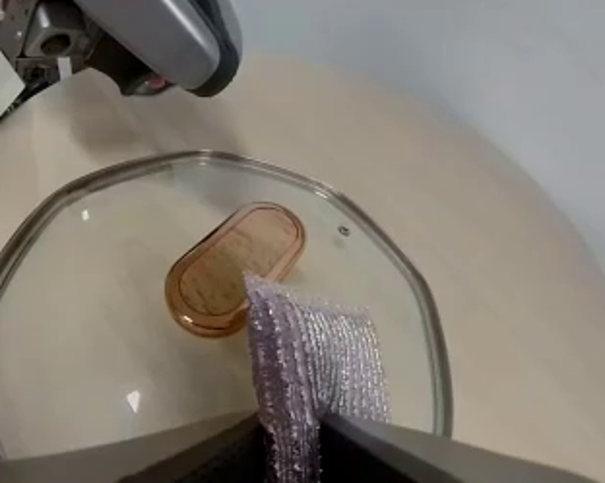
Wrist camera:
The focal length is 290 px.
Q: Looking at this photo, would you say the brown oval knob at column 231, row 270 is nearer to the camera than the lid at column 95, row 324? Return a boolean.
A: true
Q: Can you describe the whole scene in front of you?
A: A clear lid with a metal rim and a brown oval knob lies on a round, light-coloured table. Your gripper is holding a shiny, pale purple ribbed cloth or pad over it. Part of a grey and black robotic device is visible at the top left, and the background is a plain pale surface.
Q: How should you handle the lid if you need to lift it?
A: Grip it firmly by the knob and lift gently, since it looks like glass and could break.
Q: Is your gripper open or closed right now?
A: It is closed around the shiny, pale purple cloth or pad.
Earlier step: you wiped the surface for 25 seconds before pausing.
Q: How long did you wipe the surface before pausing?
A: 25 seconds
